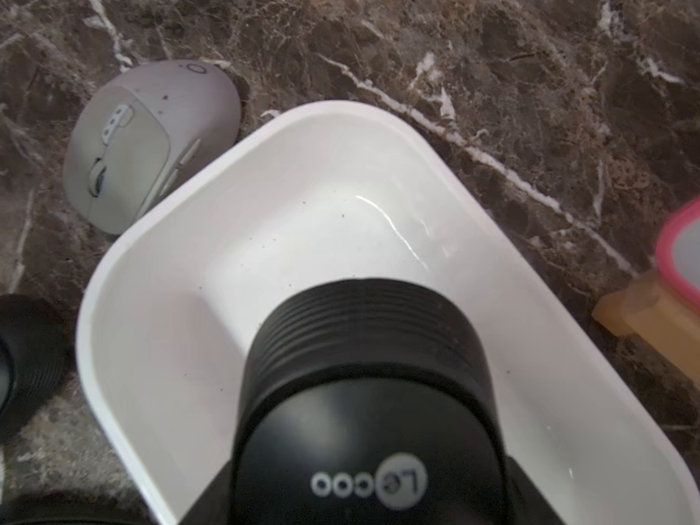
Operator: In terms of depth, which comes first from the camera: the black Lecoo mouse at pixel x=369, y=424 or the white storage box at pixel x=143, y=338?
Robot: the black Lecoo mouse
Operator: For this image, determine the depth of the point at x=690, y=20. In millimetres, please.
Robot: 244mm
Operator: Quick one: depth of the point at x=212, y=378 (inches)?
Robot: 8.3in
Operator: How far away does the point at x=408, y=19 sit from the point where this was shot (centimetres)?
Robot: 24.6cm
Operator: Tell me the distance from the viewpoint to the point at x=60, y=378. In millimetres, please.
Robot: 203mm
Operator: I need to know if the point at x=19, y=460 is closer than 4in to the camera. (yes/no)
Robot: no
